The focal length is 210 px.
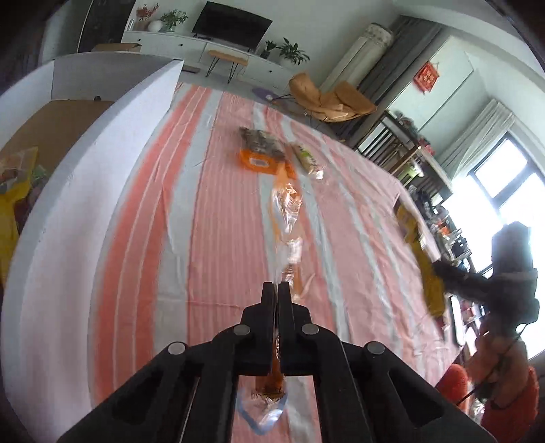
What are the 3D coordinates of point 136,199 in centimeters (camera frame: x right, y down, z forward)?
(-14.9, -3.7, 18.7)

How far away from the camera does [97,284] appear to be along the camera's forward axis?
126mm

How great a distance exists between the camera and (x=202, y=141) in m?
0.291

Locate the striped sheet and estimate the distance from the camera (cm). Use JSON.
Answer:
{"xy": [221, 239], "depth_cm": 21.7}

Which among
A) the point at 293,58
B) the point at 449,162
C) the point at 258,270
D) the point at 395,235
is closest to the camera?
the point at 258,270

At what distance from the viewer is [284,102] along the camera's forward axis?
6.672ft

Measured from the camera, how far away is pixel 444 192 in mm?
2312

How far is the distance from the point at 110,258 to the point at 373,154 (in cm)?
252.9

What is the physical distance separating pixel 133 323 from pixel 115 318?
0.65 inches

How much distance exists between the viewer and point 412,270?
0.406 meters

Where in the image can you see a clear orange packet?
[284, 218]

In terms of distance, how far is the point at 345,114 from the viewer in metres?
1.570

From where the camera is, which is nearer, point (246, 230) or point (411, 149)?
point (246, 230)

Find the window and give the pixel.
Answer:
(507, 177)

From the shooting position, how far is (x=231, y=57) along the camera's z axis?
1.671m

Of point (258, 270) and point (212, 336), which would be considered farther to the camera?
point (258, 270)

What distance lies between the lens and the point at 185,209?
0.213 m

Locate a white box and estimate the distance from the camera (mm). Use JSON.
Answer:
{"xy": [102, 164], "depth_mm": 108}

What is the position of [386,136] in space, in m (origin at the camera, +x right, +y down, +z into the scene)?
(1.244, -1.101, 1.938)

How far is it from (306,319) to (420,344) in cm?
36.8

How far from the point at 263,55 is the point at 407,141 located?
1.971 m
